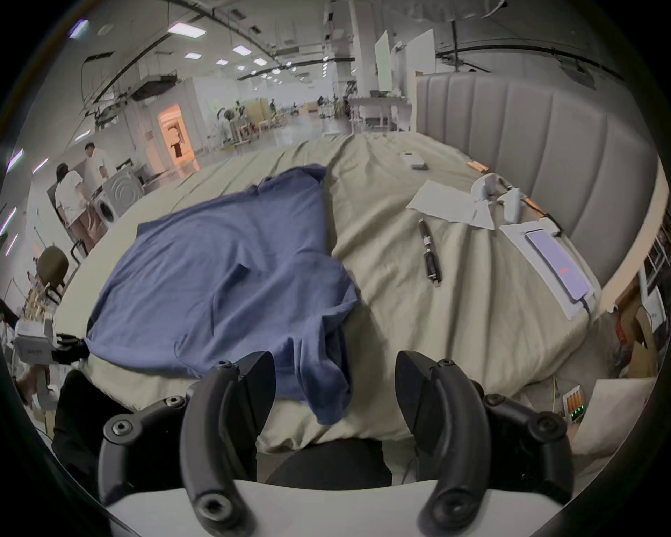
- What is the direct line distance between point 378,209 and point 202,250? [centimeters] Leave out the unit.
= 33.2
- What is the direct line distance between point 281,216 and point 366,290? [centimeters] Leave out the unit.
= 21.3
- What is the direct line distance between point 382,254 and point 406,297? [centimeters] Leave out the unit.
= 7.4
- depth of point 406,297
[centimeters] Leave out the unit.
= 21.5
- Nearer to camera: point 231,351, or point 382,254?
= point 231,351
- Does point 366,290 appear closer to the camera than point 281,216 in this picture? Answer yes or no.
= Yes
- If I'm looking through this camera, how far away is point 202,250? [centimeters] Leave out the unit.
= 31.4
- Please report the distance between the lens and point 378,209. [centimeters] Leave out the unit.
= 33.7
